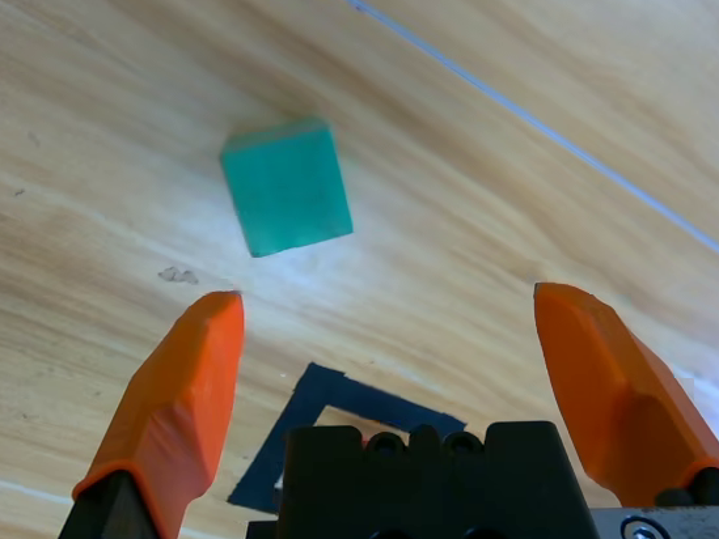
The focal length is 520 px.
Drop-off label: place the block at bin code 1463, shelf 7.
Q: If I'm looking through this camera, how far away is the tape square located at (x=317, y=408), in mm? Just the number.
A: 276
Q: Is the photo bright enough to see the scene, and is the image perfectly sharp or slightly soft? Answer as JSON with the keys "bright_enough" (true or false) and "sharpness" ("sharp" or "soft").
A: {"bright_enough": true, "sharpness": "soft"}
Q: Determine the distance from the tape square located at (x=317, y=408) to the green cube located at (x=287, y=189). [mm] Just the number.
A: 137
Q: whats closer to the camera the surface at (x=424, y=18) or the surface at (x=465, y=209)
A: surface at (x=424, y=18)
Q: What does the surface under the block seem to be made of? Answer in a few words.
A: Wood, or a wood-look material
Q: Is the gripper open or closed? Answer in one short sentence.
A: The gripper is open.
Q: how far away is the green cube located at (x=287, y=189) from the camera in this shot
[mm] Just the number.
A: 187
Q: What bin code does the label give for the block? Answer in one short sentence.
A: The label gives bin code 1463.
